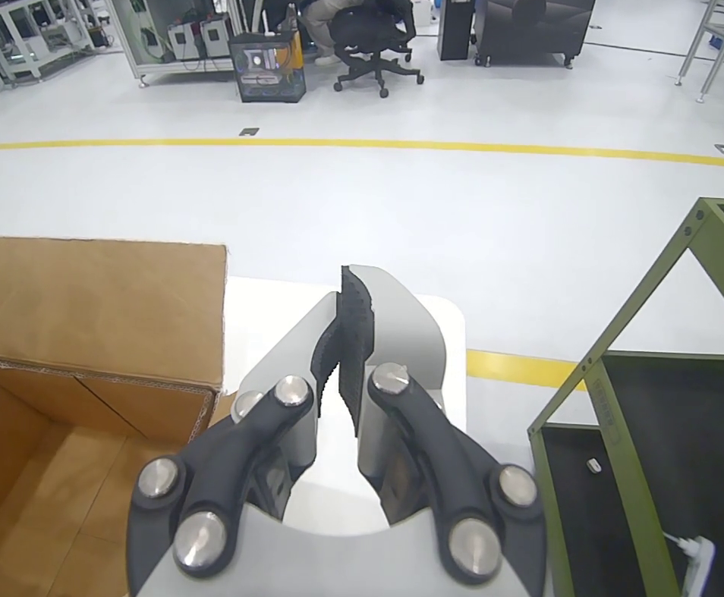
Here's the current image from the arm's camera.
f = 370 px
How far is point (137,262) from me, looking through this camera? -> Its depth is about 0.30 meters.
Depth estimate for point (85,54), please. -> It's about 4.00 meters away.
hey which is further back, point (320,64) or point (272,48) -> point (320,64)
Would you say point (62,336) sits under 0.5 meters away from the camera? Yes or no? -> yes
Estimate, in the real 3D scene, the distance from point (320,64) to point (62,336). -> That's roughly 3.54 meters.
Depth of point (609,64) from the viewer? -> It's 2.99 meters away.
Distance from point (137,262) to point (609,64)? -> ~4.04 meters
